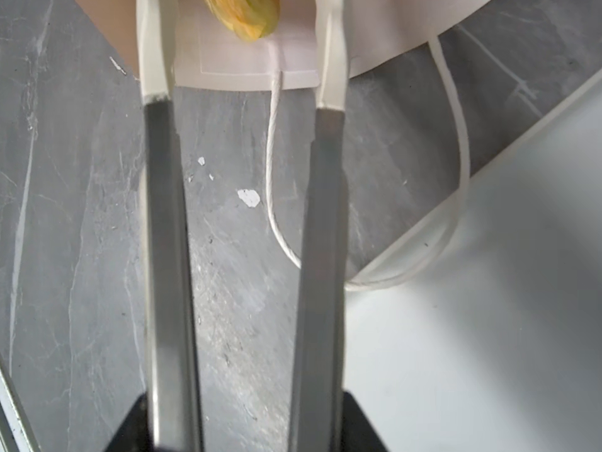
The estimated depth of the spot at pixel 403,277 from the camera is 20.7 centimeters.
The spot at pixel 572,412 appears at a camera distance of 19.3 centimeters.
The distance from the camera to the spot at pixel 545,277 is 19.6 centimeters.
